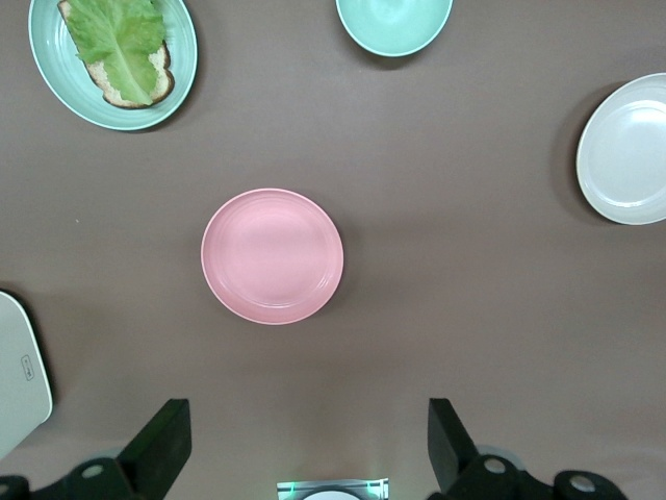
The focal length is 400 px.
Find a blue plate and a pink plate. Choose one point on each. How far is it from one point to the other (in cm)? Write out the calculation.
Blue plate: pixel (391, 28), depth ≈ 49.4 cm
Pink plate: pixel (272, 247), depth ≈ 58.3 cm
Difference in the image plane ≈ 31.3 cm
Depth difference = 58.3 − 49.4 = 8.9 cm
Distance = √(difference in the image plane² + depth difference²) = √(31.3² + 8.9²) = 32.5 cm
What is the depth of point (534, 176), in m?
0.56
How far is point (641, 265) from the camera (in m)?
0.60
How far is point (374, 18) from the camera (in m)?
0.49
